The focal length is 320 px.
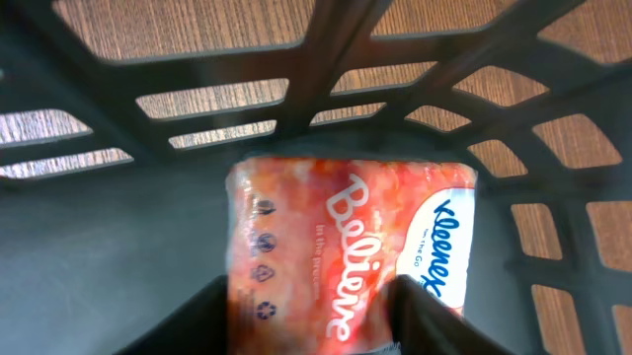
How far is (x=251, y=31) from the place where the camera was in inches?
5.81

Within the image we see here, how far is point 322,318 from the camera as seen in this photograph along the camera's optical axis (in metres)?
0.08

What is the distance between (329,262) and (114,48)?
0.418 ft

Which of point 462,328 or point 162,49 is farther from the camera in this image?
point 162,49

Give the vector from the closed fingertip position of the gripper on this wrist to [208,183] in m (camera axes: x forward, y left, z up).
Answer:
(0.043, 0.045, 0.031)

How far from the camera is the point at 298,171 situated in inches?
3.09

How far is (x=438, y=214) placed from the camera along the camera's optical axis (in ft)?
0.30

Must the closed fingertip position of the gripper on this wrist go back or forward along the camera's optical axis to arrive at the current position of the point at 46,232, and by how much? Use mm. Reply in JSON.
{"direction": "forward", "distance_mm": 27}

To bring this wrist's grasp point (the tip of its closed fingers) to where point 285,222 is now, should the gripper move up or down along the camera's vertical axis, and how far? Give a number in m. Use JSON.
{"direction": "up", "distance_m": 0.023}

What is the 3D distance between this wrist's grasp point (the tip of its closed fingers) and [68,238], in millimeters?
101

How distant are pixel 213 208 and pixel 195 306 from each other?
0.07 metres

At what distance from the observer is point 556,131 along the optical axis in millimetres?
193

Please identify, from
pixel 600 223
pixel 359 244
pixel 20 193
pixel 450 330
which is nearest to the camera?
pixel 450 330

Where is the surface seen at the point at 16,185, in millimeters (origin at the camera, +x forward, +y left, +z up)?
(120, 114, -3)

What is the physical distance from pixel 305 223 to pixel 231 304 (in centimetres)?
2.6

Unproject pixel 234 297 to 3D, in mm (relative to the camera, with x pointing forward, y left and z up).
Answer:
(76, 20, -29)

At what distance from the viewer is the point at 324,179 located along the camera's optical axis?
0.260ft

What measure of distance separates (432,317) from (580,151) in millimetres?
197

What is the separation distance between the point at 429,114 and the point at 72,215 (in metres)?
0.17

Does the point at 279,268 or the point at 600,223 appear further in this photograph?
the point at 600,223

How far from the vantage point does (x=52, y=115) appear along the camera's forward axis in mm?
124

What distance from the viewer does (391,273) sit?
8.6 cm

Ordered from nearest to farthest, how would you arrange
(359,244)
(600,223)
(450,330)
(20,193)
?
(450,330) < (359,244) < (20,193) < (600,223)

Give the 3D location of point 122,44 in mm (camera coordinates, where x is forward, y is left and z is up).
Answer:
(134, 82, 56)

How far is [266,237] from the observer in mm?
76

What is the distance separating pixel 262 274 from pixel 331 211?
0.02m

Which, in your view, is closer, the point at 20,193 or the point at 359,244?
the point at 359,244
